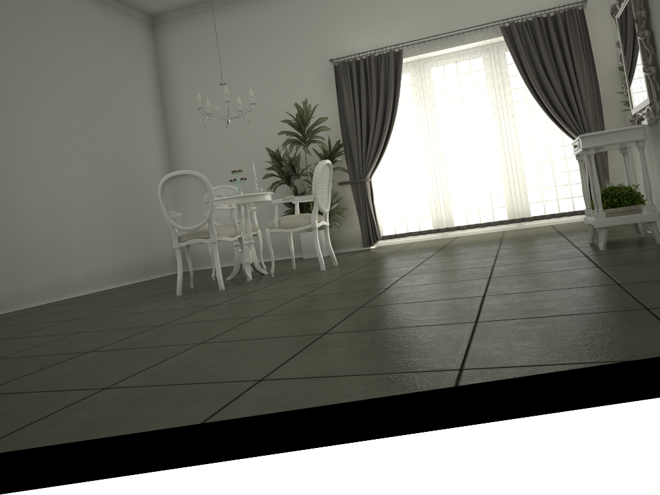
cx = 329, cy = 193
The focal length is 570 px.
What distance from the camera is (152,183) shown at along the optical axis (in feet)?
27.5

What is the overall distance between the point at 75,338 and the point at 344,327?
1.72m

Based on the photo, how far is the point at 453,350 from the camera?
5.90ft

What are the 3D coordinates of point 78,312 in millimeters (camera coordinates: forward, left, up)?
(4668, 2059, -978)

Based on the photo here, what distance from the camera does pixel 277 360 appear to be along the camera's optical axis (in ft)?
6.55

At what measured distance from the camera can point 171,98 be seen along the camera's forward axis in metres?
8.87

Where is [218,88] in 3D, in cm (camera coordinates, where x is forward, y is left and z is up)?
(861, 168, 159)

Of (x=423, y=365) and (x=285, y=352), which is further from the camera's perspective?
(x=285, y=352)

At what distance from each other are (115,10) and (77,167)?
8.43ft

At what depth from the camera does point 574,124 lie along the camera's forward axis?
6788 millimetres

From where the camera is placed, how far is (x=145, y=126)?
8.41 m

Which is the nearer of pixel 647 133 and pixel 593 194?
pixel 593 194

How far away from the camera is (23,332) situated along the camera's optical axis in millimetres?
3843

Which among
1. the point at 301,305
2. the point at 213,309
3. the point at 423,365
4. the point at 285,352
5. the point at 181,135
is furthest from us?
the point at 181,135

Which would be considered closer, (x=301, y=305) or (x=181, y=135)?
(x=301, y=305)

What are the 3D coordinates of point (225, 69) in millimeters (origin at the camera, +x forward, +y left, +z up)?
(8579, 1579, 1876)

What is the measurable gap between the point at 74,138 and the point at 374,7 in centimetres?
430

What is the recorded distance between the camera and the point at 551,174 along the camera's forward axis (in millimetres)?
7088

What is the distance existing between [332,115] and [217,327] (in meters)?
5.47

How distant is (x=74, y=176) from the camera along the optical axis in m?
6.90

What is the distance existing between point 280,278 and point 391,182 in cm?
300

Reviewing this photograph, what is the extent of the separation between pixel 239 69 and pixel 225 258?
2.83m

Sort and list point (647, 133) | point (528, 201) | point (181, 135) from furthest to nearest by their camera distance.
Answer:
1. point (181, 135)
2. point (528, 201)
3. point (647, 133)
